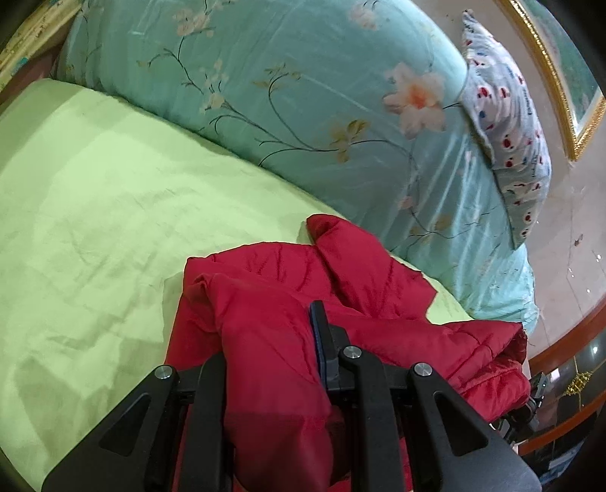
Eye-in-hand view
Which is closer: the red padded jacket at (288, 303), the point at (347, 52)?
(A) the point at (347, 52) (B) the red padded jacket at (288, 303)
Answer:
(B)
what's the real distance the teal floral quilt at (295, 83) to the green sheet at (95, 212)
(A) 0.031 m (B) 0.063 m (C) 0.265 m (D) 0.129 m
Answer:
(C)
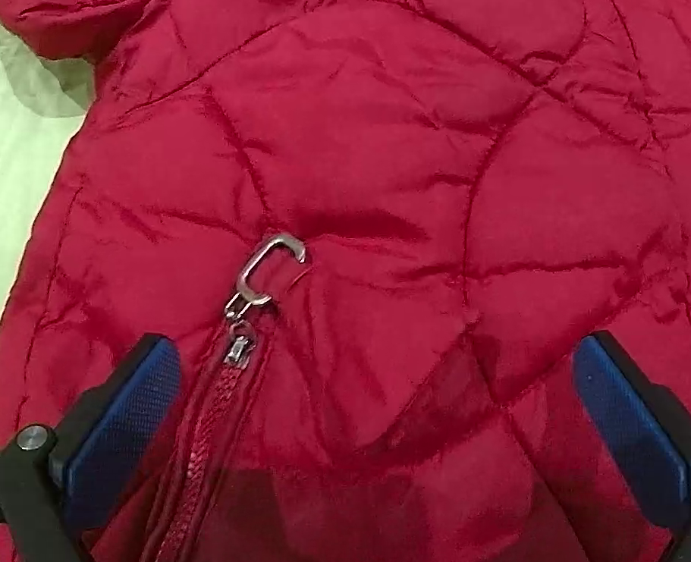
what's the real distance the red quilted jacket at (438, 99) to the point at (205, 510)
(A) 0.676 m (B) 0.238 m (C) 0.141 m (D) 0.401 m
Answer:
(C)
